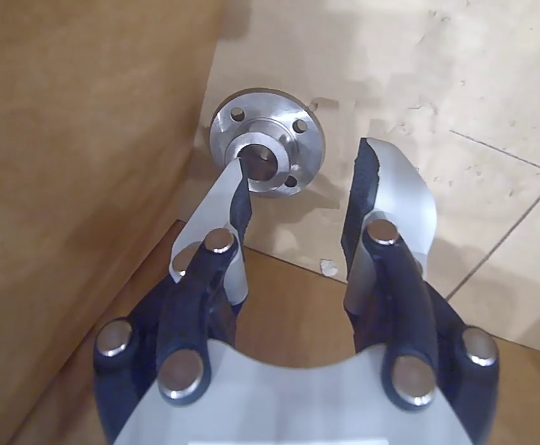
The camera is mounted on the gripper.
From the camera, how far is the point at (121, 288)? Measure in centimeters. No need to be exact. The camera is separated from the point at (121, 288) by 16 centimeters.
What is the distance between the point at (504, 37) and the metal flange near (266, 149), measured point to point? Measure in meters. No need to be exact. The segment joining the point at (504, 37) and the metal flange near (266, 149) has a length of 0.11 meters.
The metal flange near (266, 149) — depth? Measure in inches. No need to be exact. From the viewpoint of this photo, the metal flange near (266, 149) is 5 inches away.
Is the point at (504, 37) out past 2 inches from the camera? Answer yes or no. Yes
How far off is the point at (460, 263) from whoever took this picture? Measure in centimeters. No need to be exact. In this image, the depth of the point at (460, 263) is roughly 17 centimeters.
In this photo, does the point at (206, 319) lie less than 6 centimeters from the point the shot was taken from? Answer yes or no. No
